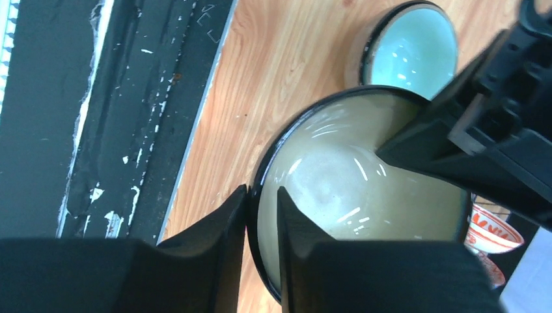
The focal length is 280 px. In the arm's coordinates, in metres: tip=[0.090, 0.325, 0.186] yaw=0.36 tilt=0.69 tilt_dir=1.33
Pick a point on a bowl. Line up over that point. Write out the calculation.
Bowl: pixel (403, 53)
Going straight down, the gripper lands at: (262, 191)
Offset right in the picture ≈ 0.220 m
Offset up in the picture ≈ 0.075 m
Picture right, in the arm's axes = (cos(yaw), sin(yaw)) = (cos(0.36), sin(0.36)) = (0.936, 0.352)
Picture up, in the arm's axes = (-sin(yaw), cos(yaw)) = (-0.352, 0.936)
Move = offset right × picture right + offset up × picture up = 0.220 × (0.936, 0.352) + 0.075 × (-0.352, 0.936) = (0.180, 0.148) m
New position = tip + move = (0.090, 0.325) + (0.180, 0.148) = (0.270, 0.473) m
Length of the move = √(0.180² + 0.148²) = 0.233 m
Already lined up (within 0.02 m)? 0.233 ≥ 0.02, so no
